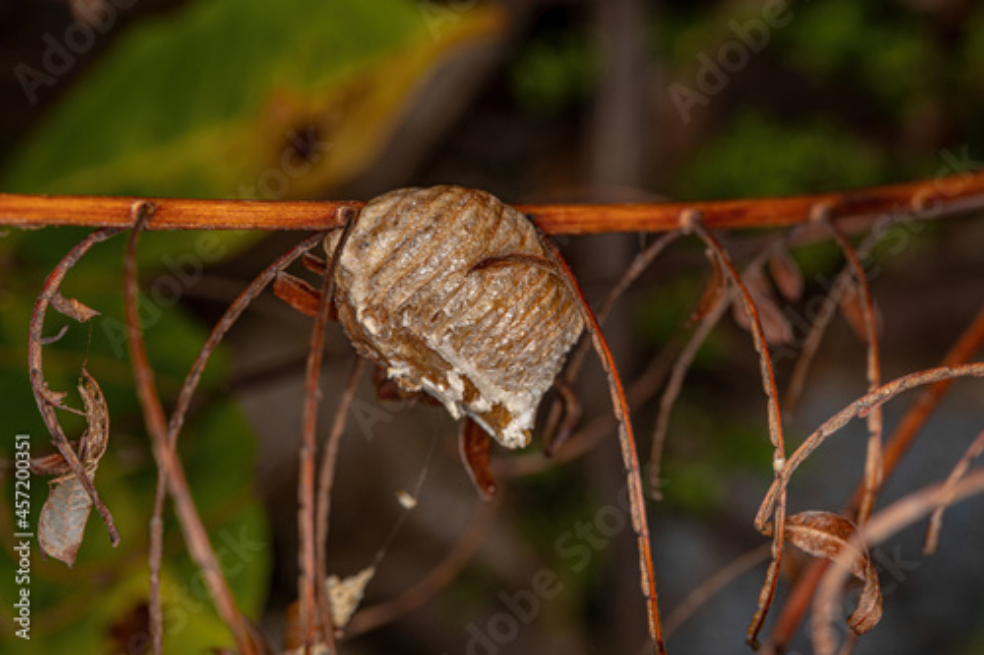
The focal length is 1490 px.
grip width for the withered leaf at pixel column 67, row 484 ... 0.2 inches
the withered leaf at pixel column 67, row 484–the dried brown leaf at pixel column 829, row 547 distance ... 2.8 inches
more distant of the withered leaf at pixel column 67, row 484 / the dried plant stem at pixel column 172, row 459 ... The withered leaf
